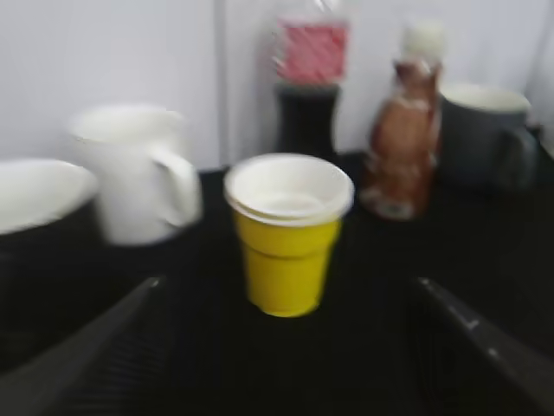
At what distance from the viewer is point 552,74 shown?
0.628m
